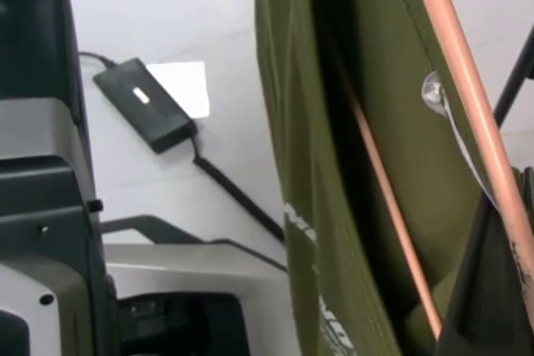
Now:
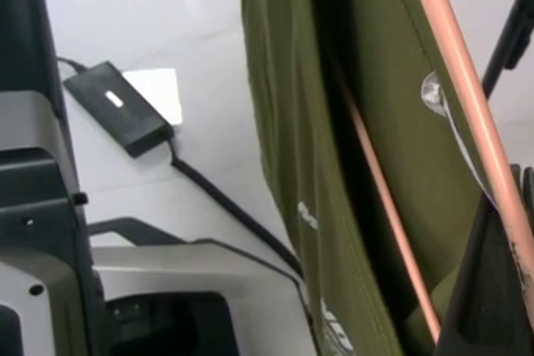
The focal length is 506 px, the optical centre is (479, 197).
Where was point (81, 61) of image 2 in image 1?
[112, 57]
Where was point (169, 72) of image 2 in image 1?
[195, 70]
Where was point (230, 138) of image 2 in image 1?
[252, 137]
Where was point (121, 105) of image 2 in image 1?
[147, 102]
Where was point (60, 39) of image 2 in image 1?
[92, 35]
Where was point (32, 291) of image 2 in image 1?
[42, 300]
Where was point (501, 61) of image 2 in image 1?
[524, 71]
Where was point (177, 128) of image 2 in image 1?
[200, 126]
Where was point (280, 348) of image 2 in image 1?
[292, 353]
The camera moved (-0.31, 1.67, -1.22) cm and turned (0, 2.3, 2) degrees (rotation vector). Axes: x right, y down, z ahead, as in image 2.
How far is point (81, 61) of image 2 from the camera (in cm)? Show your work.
Match in image 1: (112, 57)
Lens distortion: too large to triangulate
Depth ≈ 111.9 cm
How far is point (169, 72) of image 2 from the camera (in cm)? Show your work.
Match in image 1: (195, 70)
Lens distortion: small
With the camera's turn undone = (195, 70) rotated by (0, -2.3, -2) degrees = (163, 78)
Shift in x = 163 − 169 = -6 px, too small to triangulate
Depth ≈ 116.6 cm
